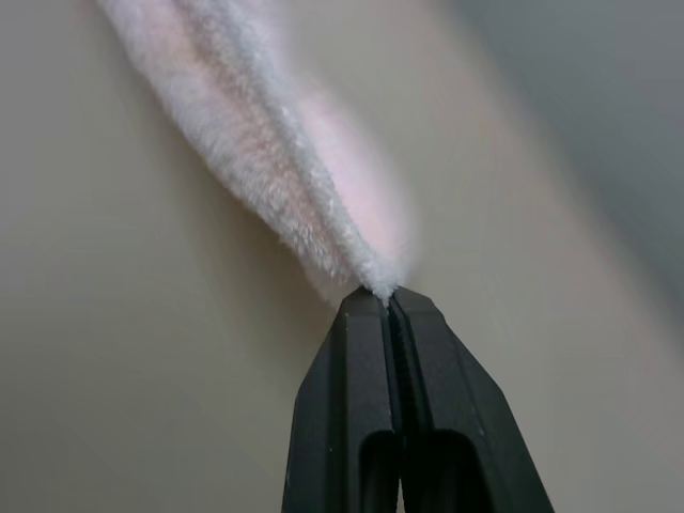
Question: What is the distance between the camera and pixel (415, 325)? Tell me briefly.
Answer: The camera sees pixel (415, 325) at a depth of 74 mm.

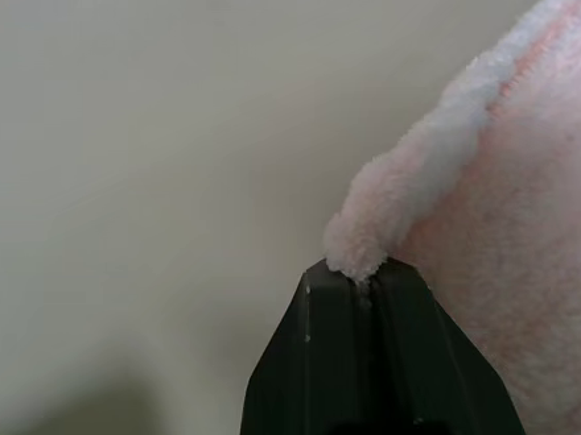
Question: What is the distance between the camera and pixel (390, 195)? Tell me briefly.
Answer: The camera sees pixel (390, 195) at a depth of 83 mm.

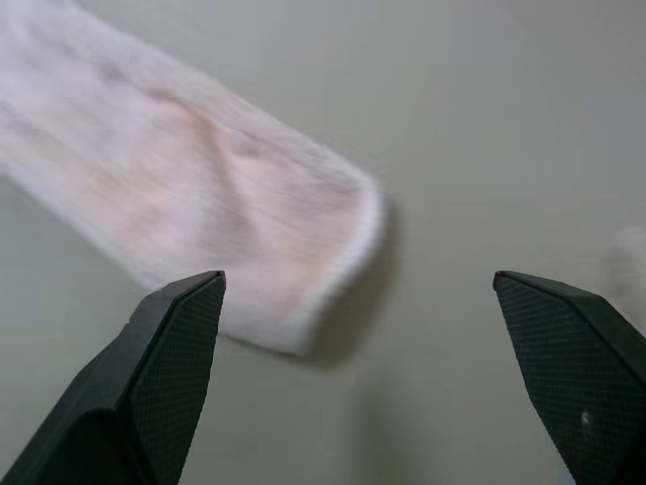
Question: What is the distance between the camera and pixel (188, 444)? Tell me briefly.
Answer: The camera sees pixel (188, 444) at a depth of 75 mm.

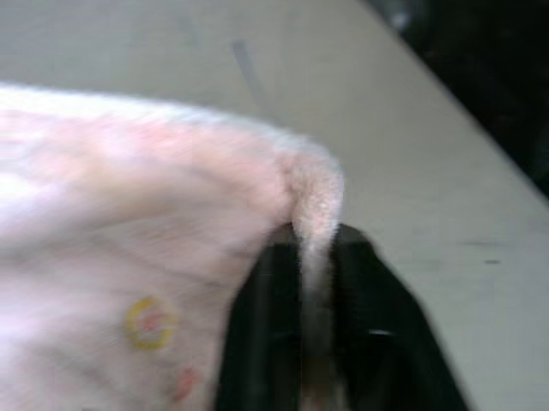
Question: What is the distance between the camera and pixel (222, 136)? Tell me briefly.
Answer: The camera sees pixel (222, 136) at a depth of 102 mm.

